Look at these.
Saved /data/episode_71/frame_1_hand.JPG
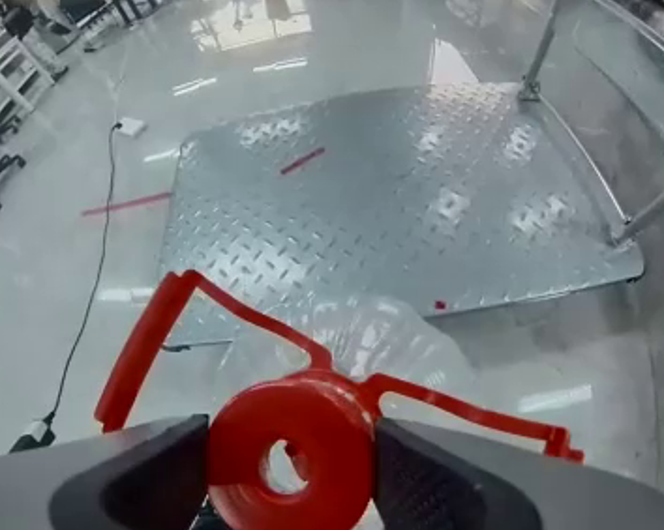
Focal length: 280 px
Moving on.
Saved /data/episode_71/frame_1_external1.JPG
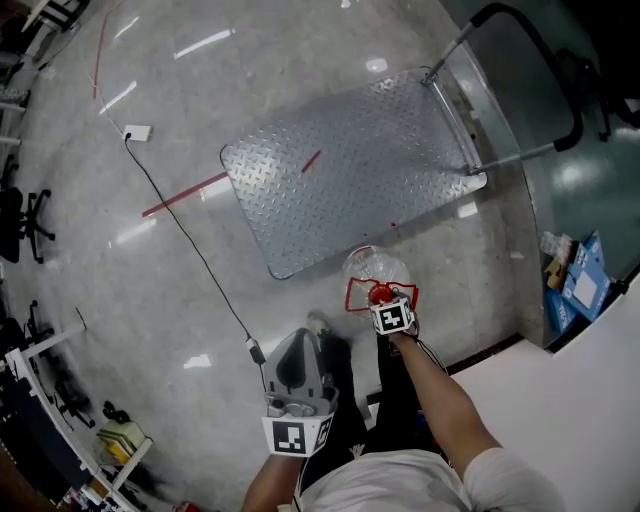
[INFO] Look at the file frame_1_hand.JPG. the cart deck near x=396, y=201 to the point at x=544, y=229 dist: 31.6 centimeters.
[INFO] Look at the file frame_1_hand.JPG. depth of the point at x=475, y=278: 50.1 centimeters.
